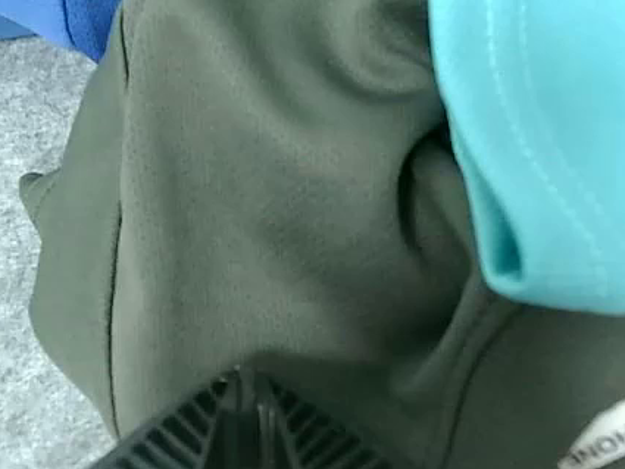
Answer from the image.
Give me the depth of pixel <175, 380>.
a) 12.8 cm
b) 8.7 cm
a

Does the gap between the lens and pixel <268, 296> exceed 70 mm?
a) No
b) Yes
b

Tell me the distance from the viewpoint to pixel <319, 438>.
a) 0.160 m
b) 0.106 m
b

